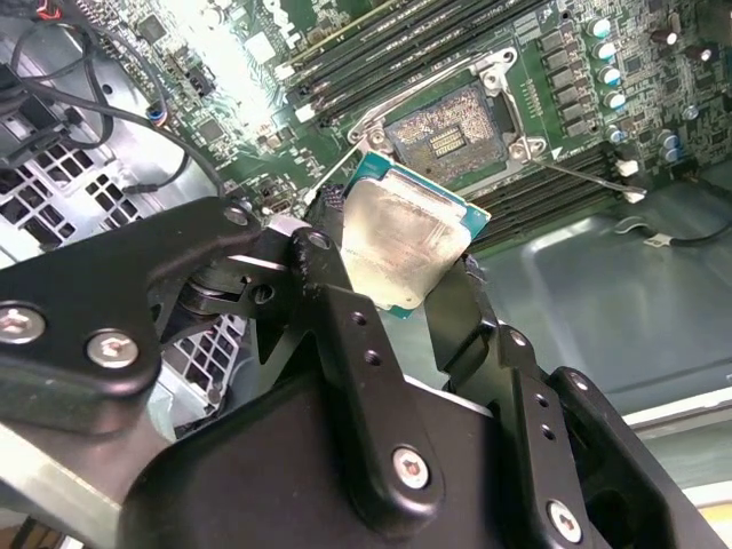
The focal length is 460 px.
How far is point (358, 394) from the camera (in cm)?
7.0
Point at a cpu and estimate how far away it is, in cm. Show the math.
Pixel: (406, 246)
Edge pixels: (345, 187), (446, 272)
Apparent span = √((446 - 345)² + (272 - 187)²) = 132 px
Actual span ≈ 4.4 cm
Distance from the camera = focal length × actual span / apparent span = 460 × 4.4 / 132 = 15.3 cm
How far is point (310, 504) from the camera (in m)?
0.06
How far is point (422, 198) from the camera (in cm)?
13.8
